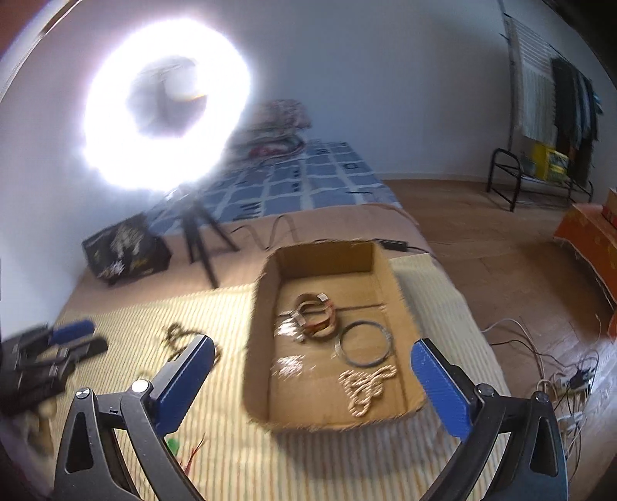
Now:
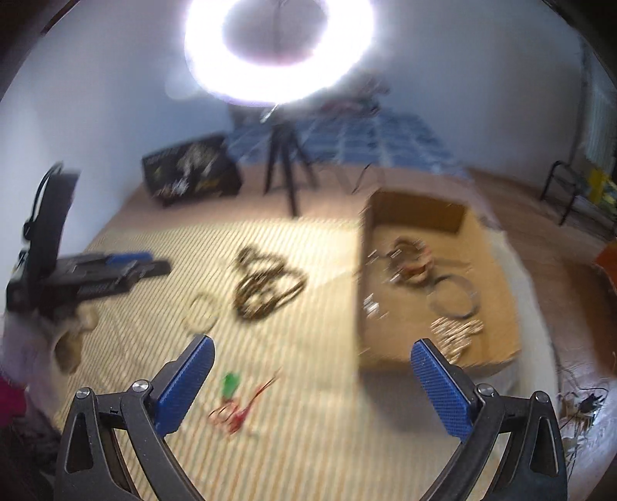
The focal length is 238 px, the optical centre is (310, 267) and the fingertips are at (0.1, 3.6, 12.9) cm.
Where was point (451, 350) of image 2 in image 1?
[360, 401]
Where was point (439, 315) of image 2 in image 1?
[347, 367]
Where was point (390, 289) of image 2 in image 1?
[297, 347]
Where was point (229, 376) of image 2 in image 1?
[171, 440]
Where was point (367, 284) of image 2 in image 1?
[275, 346]
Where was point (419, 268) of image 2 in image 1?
[321, 323]
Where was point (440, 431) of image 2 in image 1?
[358, 475]
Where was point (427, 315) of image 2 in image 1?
[335, 368]
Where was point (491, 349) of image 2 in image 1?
[407, 393]
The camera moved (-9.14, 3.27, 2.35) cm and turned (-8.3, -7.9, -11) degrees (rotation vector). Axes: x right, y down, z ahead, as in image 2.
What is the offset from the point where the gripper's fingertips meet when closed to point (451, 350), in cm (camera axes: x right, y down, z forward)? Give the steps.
Same point in image 1: (360, 401)
Lens distortion: too large to triangulate
Depth ≈ 21.2 cm
Right of the camera ≈ 15.2 cm
Down from the camera ≈ 9.0 cm
Offset = (right, down, depth) - fingertips = (15.2, 9.0, 21.2) - (0.1, 3.6, 12.9) = (15.1, 5.4, 8.3) cm
Between the fingers? no
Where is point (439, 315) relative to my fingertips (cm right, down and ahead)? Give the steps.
Same point in image 1: (347, 367)
Lens distortion: too large to triangulate
Depth ≈ 24.8 cm
Right of the camera ≈ 15.2 cm
Down from the camera ≈ 5.7 cm
Offset = (right, down, depth) - fingertips = (15.2, 5.7, 24.8) - (0.1, 3.6, 12.9) = (15.1, 2.1, 11.9) cm
Between the fingers? no
